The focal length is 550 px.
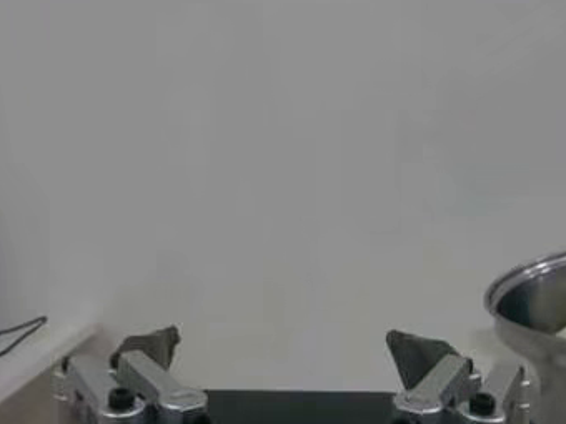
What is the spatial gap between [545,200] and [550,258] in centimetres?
20.5

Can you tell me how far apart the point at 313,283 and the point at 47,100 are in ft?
1.427

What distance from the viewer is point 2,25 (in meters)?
0.731

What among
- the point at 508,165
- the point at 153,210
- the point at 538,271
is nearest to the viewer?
the point at 538,271

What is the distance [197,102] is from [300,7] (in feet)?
0.578

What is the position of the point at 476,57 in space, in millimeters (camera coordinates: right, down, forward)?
(231, -185, 657)

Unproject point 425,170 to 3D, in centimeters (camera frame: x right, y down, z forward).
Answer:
(17.4, -5.1, 67.7)

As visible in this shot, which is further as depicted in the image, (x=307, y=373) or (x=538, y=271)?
(x=307, y=373)

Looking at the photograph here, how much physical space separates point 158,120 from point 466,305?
0.456m

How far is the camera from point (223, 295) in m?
0.721

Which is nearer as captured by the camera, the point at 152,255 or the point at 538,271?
the point at 538,271

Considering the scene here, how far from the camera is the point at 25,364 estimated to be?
1.869ft

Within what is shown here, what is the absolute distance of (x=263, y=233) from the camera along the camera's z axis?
2.325 ft

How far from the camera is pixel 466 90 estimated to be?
2.172 ft

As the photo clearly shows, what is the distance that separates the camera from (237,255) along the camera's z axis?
0.715 m

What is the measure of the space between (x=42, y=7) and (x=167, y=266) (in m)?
0.388

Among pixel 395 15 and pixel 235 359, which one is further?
pixel 235 359

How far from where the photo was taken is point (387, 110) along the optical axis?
26.63 inches

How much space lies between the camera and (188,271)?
0.725 metres

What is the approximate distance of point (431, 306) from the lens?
2.262 feet

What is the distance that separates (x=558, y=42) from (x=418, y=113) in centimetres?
17.7

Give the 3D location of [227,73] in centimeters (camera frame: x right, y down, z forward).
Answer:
(-7.2, -17.7, 69.8)

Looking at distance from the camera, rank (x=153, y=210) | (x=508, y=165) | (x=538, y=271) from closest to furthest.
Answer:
(x=538, y=271) < (x=508, y=165) < (x=153, y=210)
